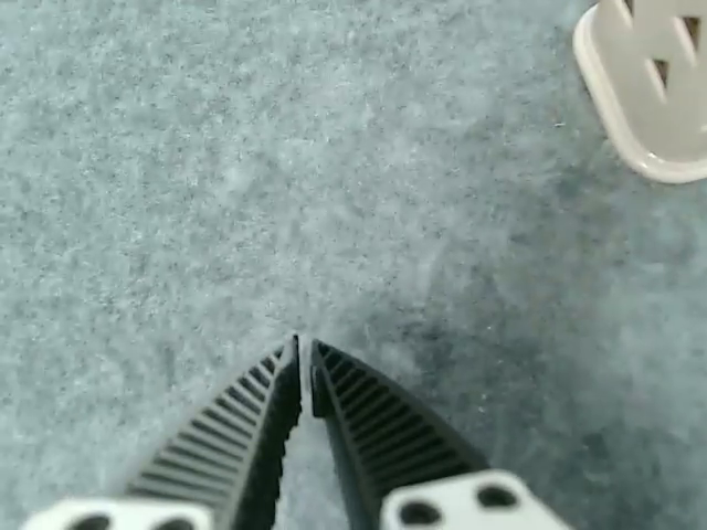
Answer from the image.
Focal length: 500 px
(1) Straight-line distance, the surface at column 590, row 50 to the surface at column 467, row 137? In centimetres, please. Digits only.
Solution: 4.8
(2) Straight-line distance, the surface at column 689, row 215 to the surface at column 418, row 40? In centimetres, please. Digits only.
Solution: 10.2
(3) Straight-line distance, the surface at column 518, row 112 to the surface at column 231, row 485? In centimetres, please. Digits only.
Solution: 14.0
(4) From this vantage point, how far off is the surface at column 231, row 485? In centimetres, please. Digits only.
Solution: 7.9
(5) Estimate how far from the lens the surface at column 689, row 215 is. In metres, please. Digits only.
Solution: 0.155
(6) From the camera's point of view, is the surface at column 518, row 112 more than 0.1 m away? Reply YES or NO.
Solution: YES
